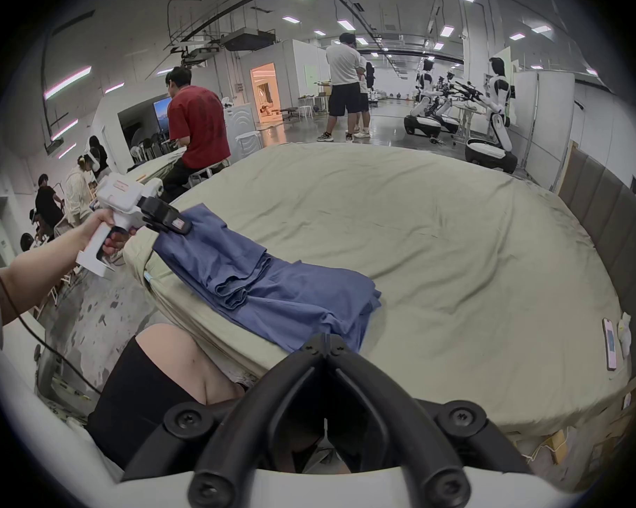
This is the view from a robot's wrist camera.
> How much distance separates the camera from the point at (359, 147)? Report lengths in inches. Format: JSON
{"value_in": 39.1}
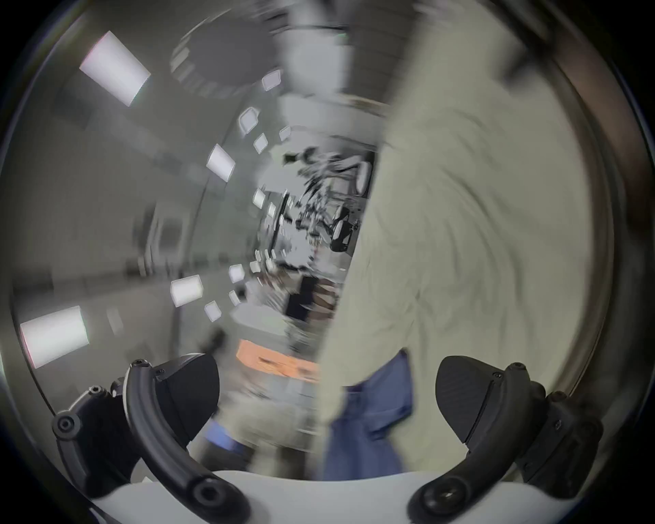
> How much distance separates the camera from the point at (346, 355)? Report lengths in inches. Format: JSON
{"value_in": 25.6}
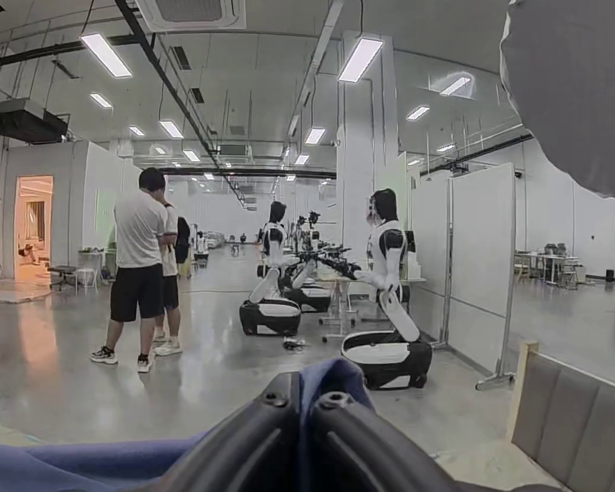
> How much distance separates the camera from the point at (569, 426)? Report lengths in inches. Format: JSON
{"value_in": 27.4}
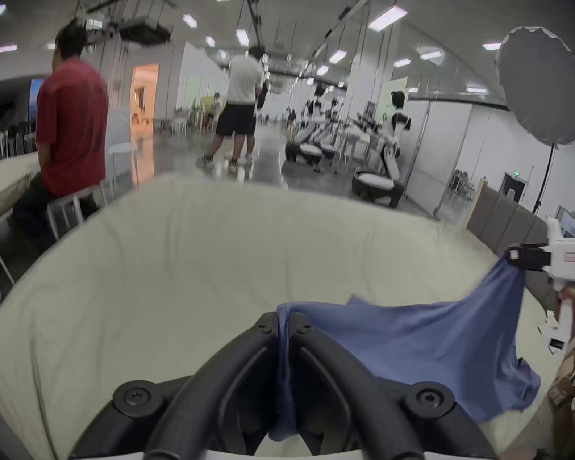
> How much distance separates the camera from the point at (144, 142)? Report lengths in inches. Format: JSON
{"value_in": 156.6}
